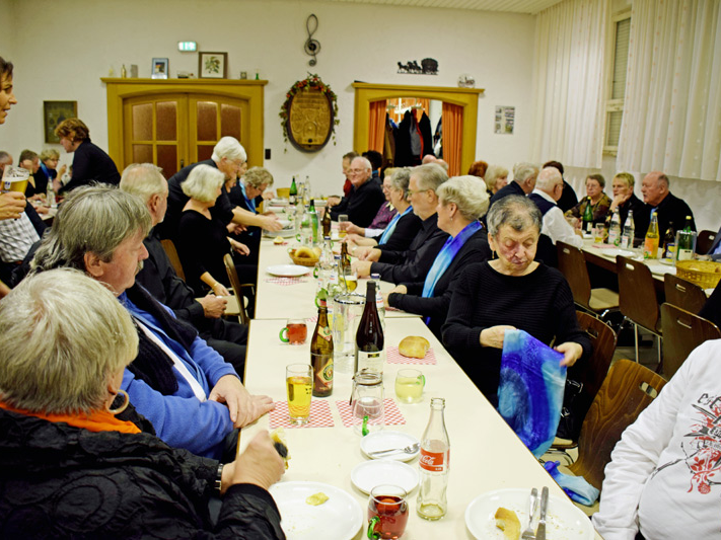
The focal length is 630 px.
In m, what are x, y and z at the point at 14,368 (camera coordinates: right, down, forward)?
(-0.60, 0.17, 1.07)

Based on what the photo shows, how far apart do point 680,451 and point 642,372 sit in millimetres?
376

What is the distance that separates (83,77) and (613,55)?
7.40m

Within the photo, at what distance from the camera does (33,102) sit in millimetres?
9153

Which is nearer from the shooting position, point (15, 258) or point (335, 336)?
point (335, 336)

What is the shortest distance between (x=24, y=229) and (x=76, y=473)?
3862 millimetres

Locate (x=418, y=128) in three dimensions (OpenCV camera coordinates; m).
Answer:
(0.95, -2.34, 10.32)

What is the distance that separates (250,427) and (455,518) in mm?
675

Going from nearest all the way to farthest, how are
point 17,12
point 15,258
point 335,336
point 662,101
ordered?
point 335,336 < point 15,258 < point 662,101 < point 17,12

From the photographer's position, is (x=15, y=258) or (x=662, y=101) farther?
(x=662, y=101)

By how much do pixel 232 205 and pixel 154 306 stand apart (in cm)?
384

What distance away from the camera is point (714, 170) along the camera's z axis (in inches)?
246

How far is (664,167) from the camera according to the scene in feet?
22.6

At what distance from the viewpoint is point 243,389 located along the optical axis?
1.98 meters

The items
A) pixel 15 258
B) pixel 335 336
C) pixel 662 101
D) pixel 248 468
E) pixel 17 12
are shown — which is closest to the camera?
pixel 248 468

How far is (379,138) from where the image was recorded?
394 inches

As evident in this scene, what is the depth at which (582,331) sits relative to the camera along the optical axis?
2492mm

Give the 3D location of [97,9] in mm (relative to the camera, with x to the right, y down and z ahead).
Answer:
(-3812, -3782, 9020)

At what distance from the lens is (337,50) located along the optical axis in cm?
951

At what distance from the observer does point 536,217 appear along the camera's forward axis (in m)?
2.60

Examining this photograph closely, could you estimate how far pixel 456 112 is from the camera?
396 inches

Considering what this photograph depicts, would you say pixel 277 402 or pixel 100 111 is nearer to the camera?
pixel 277 402

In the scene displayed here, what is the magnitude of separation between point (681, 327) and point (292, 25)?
7910 mm
